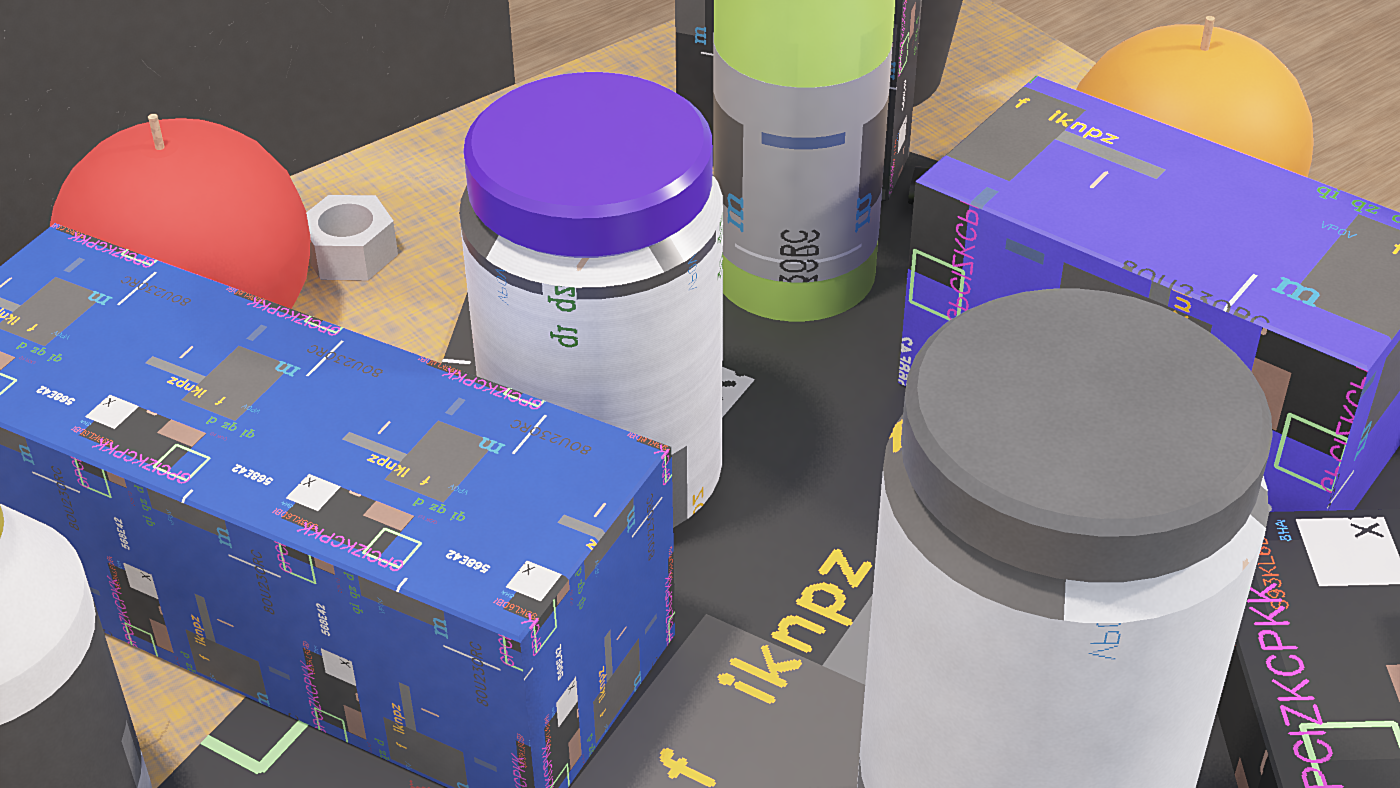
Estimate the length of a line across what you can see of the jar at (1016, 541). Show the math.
Actual size ≈ 6.5 cm
Edges: (878, 530), (1256, 561)
Apparent size = √((1256 - 878)² + (561 - 530)²) = 379 px
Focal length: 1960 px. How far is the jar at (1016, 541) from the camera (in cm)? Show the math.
Depth = focal length × actual size / apparent size = 1960 × 6.5 / 379 = 33.6 cm
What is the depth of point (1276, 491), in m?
0.501
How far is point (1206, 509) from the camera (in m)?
0.319
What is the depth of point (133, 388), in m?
0.467
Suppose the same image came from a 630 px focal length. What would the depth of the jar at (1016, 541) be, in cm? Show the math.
Depth = focal length × actual size / apparent size = 630 × 6.5 / 379 = 10.8 cm
